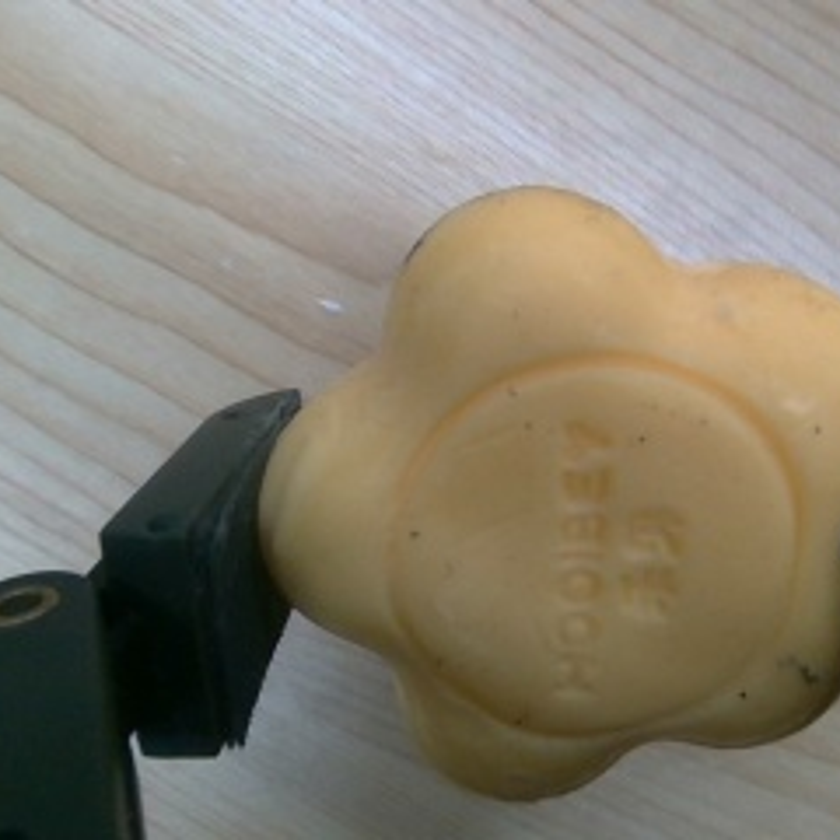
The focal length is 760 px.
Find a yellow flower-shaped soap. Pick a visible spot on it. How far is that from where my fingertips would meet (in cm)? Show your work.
Where the fingertips would meet: at (566, 463), depth: about 11.2 cm
Yellow flower-shaped soap: at (572, 484), depth: about 6.4 cm
Forward = object depth - fingertip depth = 6.4 - 11.2 = -4.8 cm
Right of the fingertips: about -0.3 cm
Down from the fingertips: about -0.1 cm
Straight-line distance = sqrt(forward^2 + right^2 + down^2) = sqrt((-4.8)^2 + (-0.3)^2 + (-0.1)^2) = 4.8 cm
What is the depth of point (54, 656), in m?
0.058
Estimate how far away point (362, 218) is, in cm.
12.9
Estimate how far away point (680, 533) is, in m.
0.064
